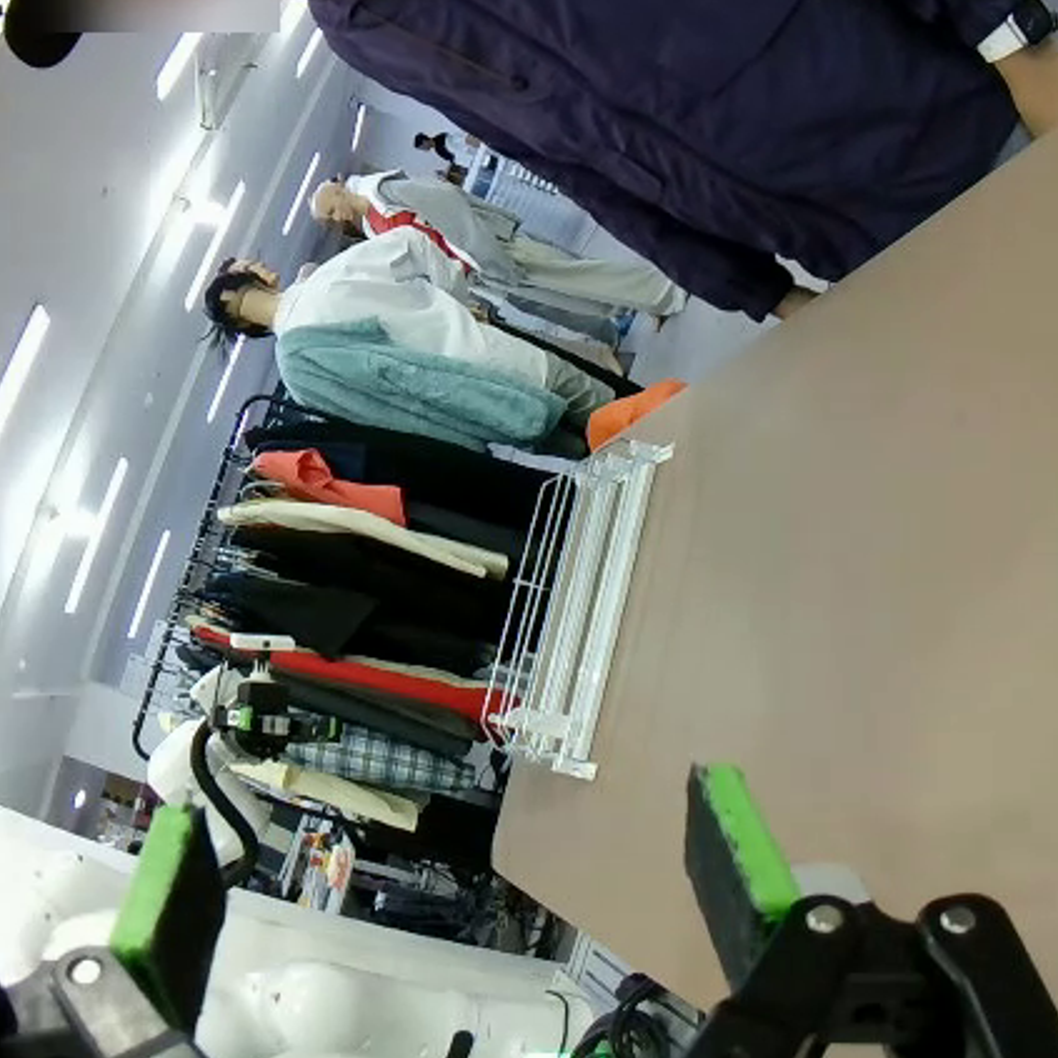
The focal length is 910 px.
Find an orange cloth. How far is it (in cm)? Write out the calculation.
Location: (301, 471)
Opposite edges: (257, 461), (401, 500)
Size in the image = sqrt((401 - 257)**2 + (500 - 461)**2) = 149 px
Real size ~ 33.3 cm
Distance from the camera = focal length * real size / size in the image = 910 * 33.3 / 149 = 203.4 cm
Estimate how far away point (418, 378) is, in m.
2.190
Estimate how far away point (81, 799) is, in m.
4.653
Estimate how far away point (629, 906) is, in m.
0.722
